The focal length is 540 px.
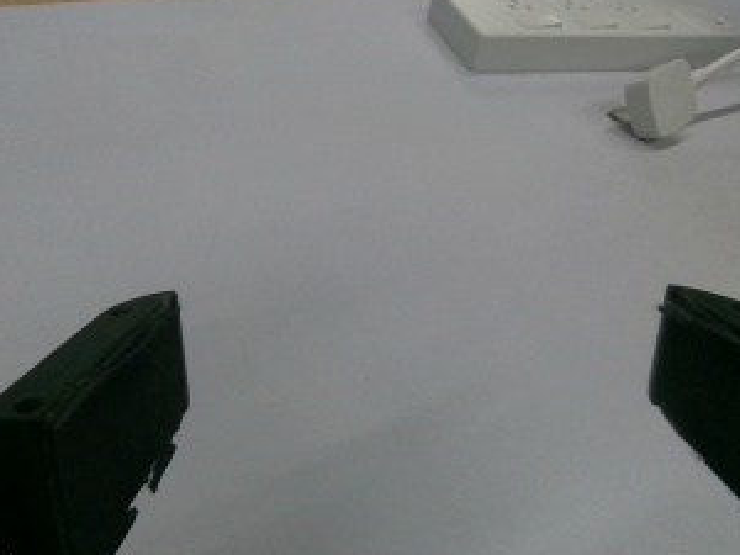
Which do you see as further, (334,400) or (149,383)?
(334,400)

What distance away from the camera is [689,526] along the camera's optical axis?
0.511ft

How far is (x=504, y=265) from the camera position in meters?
0.225

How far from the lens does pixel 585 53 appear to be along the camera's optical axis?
36.3 centimetres

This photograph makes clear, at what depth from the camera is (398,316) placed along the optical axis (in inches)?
7.83

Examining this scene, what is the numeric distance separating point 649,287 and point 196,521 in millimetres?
194

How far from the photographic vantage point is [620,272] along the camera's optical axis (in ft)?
0.753

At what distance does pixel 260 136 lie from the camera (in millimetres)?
271

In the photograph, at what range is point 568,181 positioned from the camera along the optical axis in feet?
0.899

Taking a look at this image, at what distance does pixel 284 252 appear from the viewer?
216 mm

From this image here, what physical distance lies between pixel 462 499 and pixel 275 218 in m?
0.135

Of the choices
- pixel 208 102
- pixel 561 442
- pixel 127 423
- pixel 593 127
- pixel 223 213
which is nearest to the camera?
pixel 127 423

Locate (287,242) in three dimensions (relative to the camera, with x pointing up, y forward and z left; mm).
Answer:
(14, 220, 34)

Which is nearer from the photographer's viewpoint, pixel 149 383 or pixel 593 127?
pixel 149 383

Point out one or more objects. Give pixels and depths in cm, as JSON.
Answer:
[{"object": "strip", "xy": [580, 28], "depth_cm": 35.7}]

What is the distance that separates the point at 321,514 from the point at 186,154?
0.593 ft

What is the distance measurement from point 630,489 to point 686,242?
0.137m

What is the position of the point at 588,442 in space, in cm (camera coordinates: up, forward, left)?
(-5.3, 17.1, -7.0)
